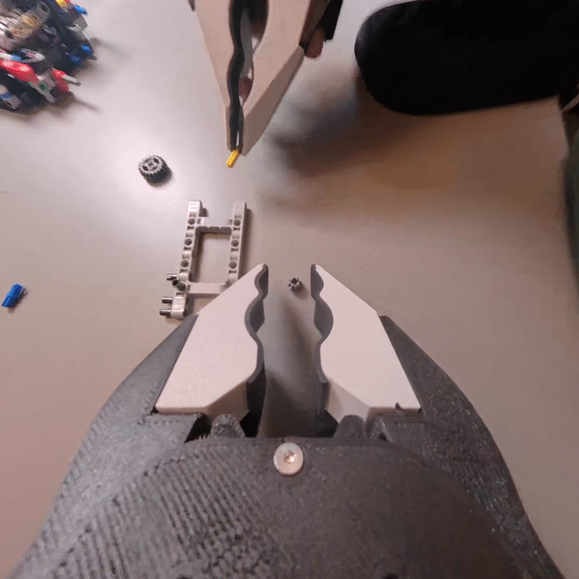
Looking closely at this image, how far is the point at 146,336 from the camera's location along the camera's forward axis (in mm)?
157

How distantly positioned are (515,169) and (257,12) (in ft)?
0.709

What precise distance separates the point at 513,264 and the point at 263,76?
20.3cm

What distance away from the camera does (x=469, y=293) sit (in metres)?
0.166

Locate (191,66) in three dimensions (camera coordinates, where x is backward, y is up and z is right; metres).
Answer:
(-0.232, 0.209, -0.092)

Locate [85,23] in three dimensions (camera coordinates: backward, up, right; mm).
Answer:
(-233, 250, -192)

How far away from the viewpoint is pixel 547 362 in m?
0.152

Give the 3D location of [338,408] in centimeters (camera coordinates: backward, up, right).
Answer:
(-7.0, -3.4, 1.4)

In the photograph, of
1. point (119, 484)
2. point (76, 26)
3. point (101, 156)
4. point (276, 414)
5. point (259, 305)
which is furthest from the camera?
point (76, 26)

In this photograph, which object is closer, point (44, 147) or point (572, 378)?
point (572, 378)

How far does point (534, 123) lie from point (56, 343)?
40.0 cm

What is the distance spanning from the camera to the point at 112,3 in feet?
0.854

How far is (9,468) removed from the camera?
0.441 feet

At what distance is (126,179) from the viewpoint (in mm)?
194

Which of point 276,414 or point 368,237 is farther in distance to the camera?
point 368,237

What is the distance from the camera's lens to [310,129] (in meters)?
0.209

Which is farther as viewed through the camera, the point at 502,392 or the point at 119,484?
the point at 502,392

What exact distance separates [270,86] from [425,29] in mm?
183

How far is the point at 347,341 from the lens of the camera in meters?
0.083

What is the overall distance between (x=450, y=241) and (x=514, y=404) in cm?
10.9

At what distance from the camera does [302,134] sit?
20.7 centimetres

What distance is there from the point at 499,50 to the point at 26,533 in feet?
1.500

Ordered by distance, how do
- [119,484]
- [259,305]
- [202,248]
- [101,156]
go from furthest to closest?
1. [101,156]
2. [202,248]
3. [259,305]
4. [119,484]
